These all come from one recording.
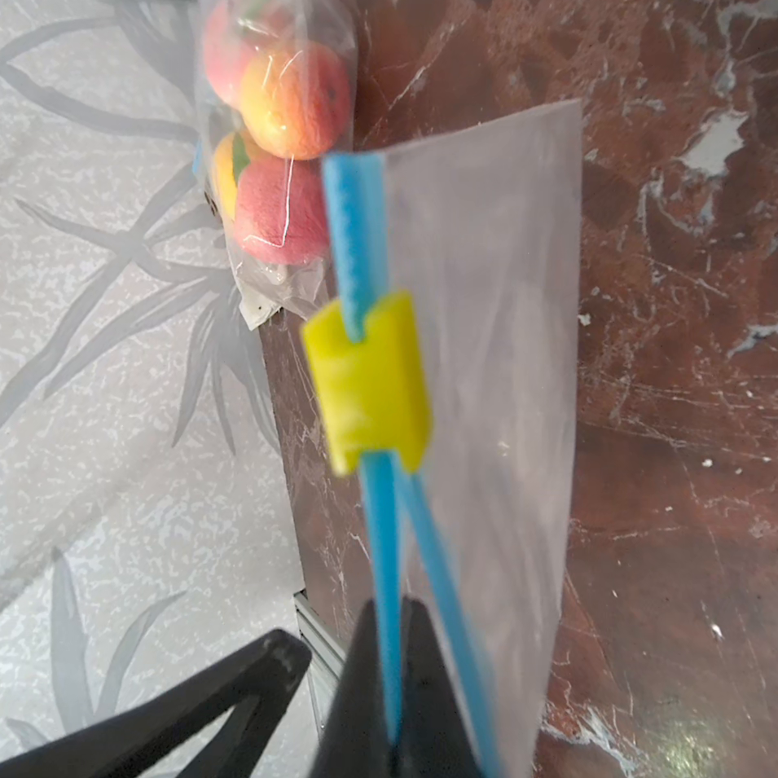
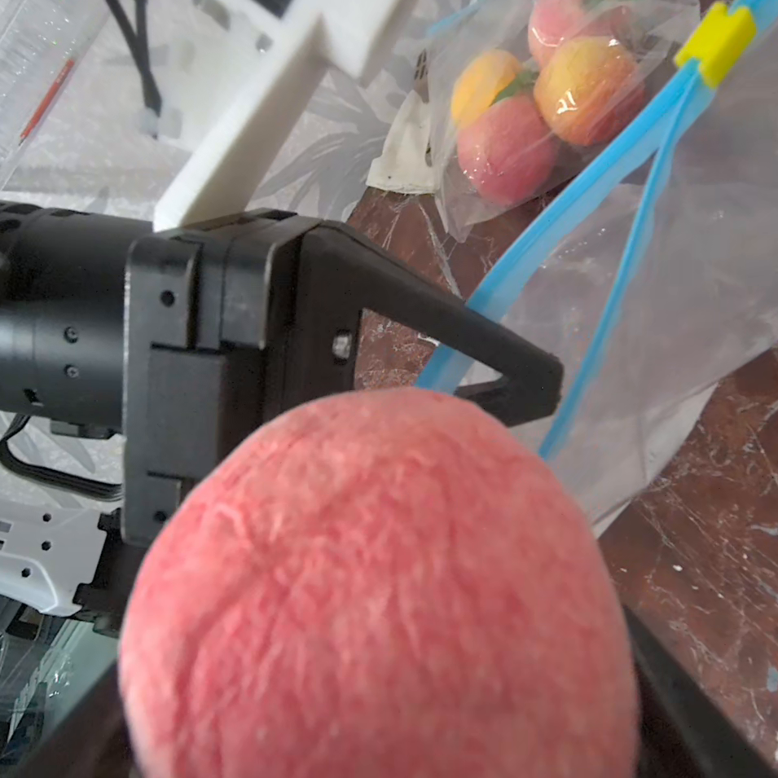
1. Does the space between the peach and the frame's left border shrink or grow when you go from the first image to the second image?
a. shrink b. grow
b. grow
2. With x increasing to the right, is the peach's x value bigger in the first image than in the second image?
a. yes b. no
b. no
